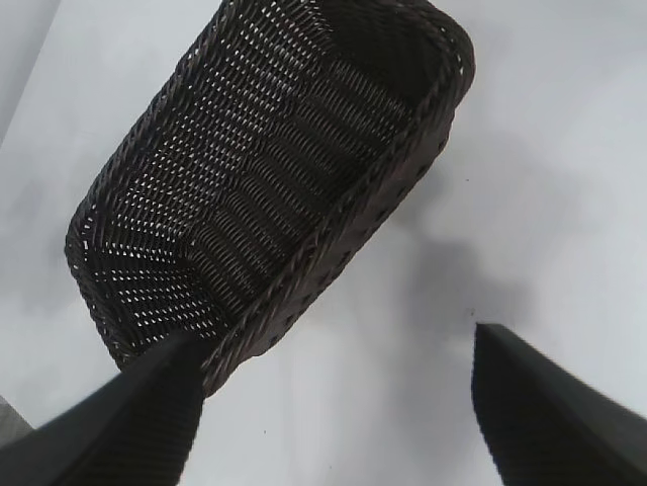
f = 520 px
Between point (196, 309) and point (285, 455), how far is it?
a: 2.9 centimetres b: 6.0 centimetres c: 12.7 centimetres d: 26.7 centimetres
c
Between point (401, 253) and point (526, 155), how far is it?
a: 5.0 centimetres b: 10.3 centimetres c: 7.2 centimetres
b
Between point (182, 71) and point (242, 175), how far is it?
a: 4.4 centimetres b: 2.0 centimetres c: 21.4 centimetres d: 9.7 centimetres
d
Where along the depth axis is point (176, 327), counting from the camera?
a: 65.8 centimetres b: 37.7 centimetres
b
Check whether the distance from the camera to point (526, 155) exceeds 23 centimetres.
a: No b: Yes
b
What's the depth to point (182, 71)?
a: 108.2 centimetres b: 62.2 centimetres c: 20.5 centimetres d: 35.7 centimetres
d
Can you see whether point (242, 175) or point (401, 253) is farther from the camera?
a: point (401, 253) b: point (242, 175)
b
